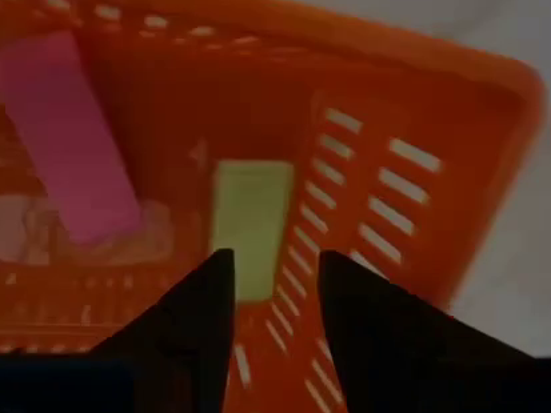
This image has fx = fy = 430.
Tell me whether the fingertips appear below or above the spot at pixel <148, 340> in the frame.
In the frame, the fingertips are above the spot at pixel <148, 340>.

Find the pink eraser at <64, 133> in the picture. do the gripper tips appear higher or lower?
In the picture, the gripper tips appear lower than the pink eraser at <64, 133>.

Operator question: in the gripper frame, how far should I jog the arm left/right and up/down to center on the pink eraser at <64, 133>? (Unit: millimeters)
Go 55 mm to the left and 33 mm up.

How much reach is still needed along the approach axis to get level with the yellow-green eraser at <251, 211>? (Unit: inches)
0.9 in or so.

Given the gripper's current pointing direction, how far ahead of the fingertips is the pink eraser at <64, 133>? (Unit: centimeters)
1.1 cm or so.

